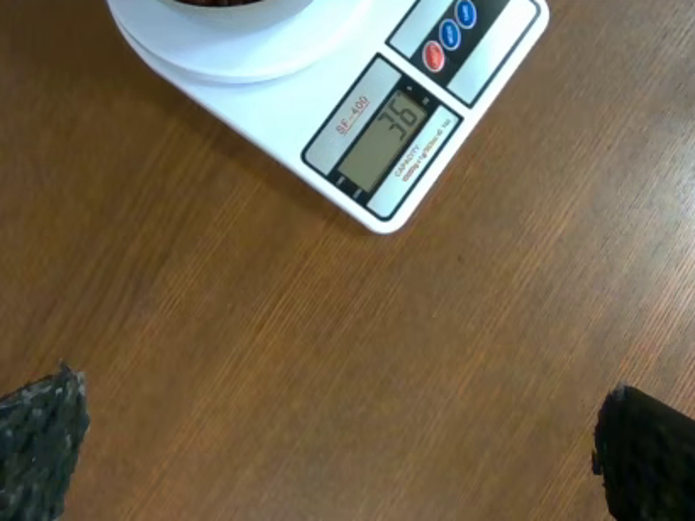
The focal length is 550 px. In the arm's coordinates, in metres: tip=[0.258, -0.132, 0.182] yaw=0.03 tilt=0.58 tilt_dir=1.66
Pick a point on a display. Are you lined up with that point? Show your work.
Display: pixel (400, 119)
Where the gripper would land: (362, 329)
Gap right in the picture ~ 0.019 m
Gap up in the picture ~ 0.106 m
Picture right, in the arm's axes = (cos(yaw), sin(yaw)) = (cos(0.03), sin(0.03)) = (1.000, 0.030)
Picture up, in the arm's axes = (-sin(yaw), cos(yaw)) = (-0.030, 1.000)
Move = gap right * picture right + gap up * picture up = 0.019 * (1.000, 0.030) + 0.106 * (-0.030, 1.000) = (0.016, 0.107) m
Target = tip + move = (0.258, -0.132) + (0.016, 0.107) = (0.274, -0.025) m
Distance to move = sqrt(0.016**2 + 0.107**2) = 0.108 m
Lined up (within 0.02 m)? 0.108 >= 0.02, so no
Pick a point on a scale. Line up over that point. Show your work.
Scale: pixel (358, 87)
Where the gripper would land: (362, 329)
Gap right in the picture ~ -0.002 m
Gap up in the picture ~ 0.122 m
Picture right, in the arm's axes = (cos(yaw), sin(yaw)) = (cos(0.03), sin(0.03)) = (1.000, 0.030)
Picture up, in the arm's axes = (-sin(yaw), cos(yaw)) = (-0.030, 1.000)
Move = gap right * picture right + gap up * picture up = -0.002 * (1.000, 0.030) + 0.122 * (-0.030, 1.000) = (-0.006, 0.122) m
Target = tip + move = (0.258, -0.132) + (-0.006, 0.122) = (0.252, -0.010) m
Distance to move = sqrt((-0.006)**2 + 0.122**2) = 0.122 m
Lined up before moving (within 0.02 m)? 0.122 >= 0.02, so no
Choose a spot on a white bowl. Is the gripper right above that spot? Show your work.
White bowl: pixel (278, 5)
Where the gripper would land: (362, 329)
Gap right in the picture ~ -0.036 m
Gap up in the picture ~ 0.140 m
Picture right, in the arm's axes = (cos(yaw), sin(yaw)) = (cos(0.03), sin(0.03)) = (1.000, 0.030)
Picture up, in the arm's axes = (-sin(yaw), cos(yaw)) = (-0.030, 1.000)
Move = gap right * picture right + gap up * picture up = -0.036 * (1.000, 0.030) + 0.140 * (-0.030, 1.000) = (-0.040, 0.139) m
Target = tip + move = (0.258, -0.132) + (-0.040, 0.139) = (0.218, 0.007) m
Distance to move = sqrt((-0.040)**2 + 0.139**2) = 0.145 m
Lined up (within 0.02 m)? 0.145 >= 0.02, so no
